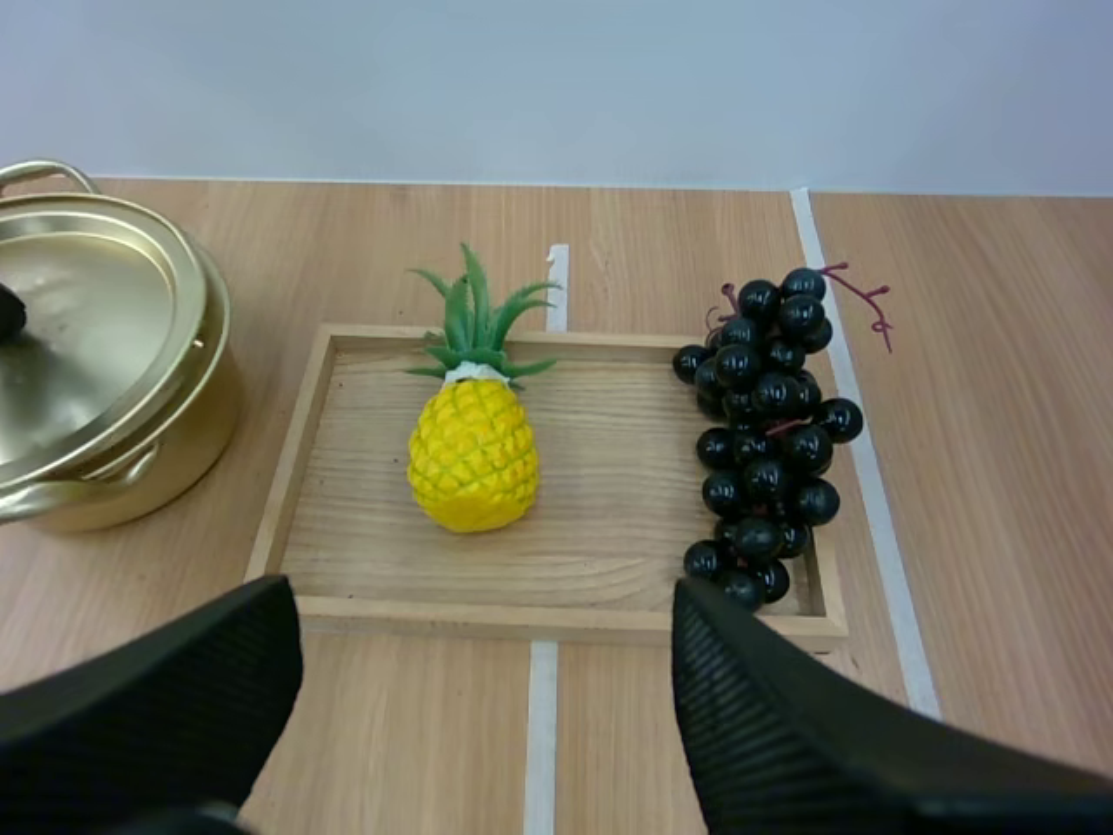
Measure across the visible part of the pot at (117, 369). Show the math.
True size ~ 16.5 cm
Edge pixels: (119, 200), (119, 522)
Size in pixels = 522 - 200 = 322 px
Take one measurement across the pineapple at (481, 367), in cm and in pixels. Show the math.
True size ~ 12.5 cm
Edge pixels: (476, 532), (485, 276)
Size in pixels = sqrt((485 - 476)**2 + (532 - 276)**2) = 256 px
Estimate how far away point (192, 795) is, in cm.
8.4
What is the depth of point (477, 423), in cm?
28.7
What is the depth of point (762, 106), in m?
0.412
